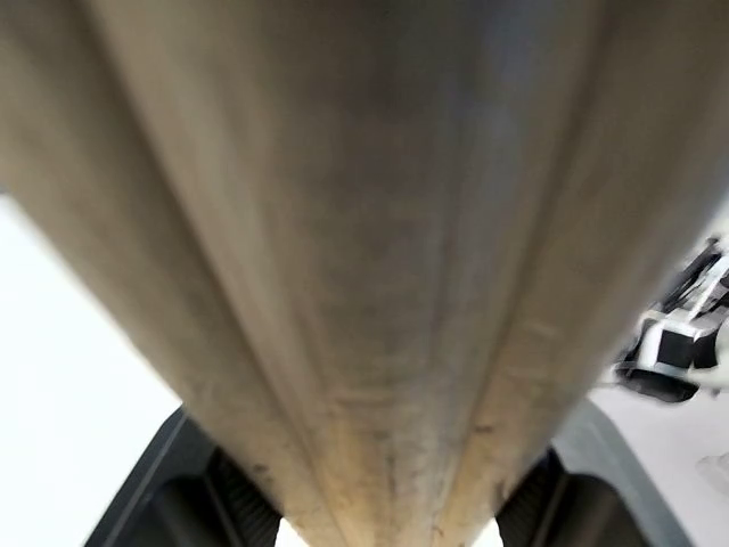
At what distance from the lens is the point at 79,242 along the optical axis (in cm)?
4.2

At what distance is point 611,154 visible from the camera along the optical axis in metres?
0.038

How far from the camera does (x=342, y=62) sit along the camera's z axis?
0.120 feet

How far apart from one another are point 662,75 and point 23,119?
71mm

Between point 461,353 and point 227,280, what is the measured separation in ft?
0.108

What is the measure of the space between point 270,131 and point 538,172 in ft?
0.098

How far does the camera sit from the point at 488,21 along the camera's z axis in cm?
3.5

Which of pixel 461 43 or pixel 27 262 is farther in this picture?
pixel 27 262

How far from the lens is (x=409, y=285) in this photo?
42mm

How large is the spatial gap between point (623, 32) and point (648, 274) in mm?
26

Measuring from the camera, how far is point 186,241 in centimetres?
4.1

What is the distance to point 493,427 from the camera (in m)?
0.056

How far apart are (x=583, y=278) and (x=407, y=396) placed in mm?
28

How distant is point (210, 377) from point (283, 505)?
0.032m

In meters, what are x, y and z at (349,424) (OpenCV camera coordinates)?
(-0.004, 0.020, 0.054)

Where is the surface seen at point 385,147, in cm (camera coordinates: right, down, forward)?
(0.1, -1.7, 3.9)

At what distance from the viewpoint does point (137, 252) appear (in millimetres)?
42

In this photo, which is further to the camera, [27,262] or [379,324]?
[27,262]

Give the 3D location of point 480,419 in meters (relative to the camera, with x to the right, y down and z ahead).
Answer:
(0.017, 0.020, 0.056)

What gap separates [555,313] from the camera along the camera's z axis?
4.5 centimetres
